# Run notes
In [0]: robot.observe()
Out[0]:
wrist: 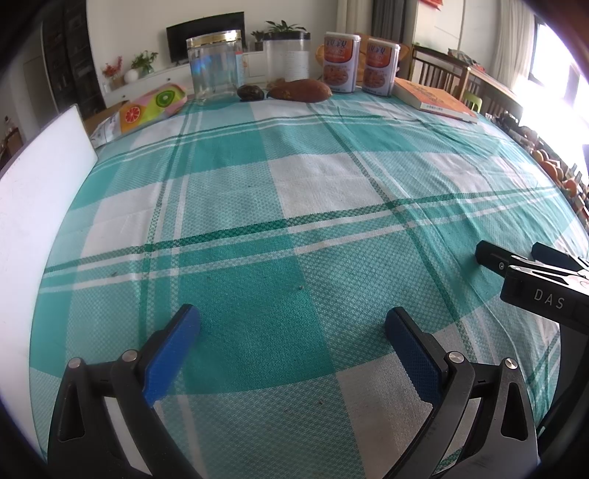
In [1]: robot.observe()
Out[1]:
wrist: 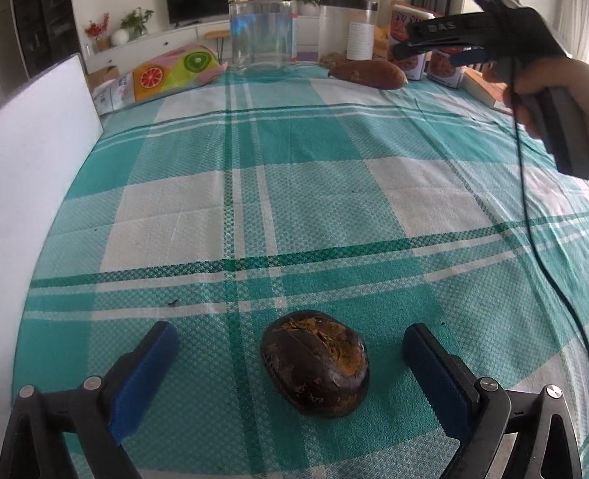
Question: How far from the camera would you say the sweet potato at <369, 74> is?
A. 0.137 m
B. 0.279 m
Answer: B.

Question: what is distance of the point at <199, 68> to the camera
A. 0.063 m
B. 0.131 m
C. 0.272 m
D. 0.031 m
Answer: C.

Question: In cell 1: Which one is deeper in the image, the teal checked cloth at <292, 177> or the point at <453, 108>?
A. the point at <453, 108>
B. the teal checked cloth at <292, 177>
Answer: A.

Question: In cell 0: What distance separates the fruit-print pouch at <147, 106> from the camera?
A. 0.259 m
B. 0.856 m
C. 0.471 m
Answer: A.

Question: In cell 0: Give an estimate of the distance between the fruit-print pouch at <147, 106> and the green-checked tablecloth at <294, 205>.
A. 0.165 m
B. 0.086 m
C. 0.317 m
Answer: C.

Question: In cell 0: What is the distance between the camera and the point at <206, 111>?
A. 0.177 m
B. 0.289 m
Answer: B.

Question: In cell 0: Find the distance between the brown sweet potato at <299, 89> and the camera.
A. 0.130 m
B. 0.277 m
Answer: B.

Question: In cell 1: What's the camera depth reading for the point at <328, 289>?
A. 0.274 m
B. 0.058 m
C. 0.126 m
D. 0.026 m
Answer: C.

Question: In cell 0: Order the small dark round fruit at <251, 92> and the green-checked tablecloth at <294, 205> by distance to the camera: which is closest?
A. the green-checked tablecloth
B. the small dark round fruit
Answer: A.

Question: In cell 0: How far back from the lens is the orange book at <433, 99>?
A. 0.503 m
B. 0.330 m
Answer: B.

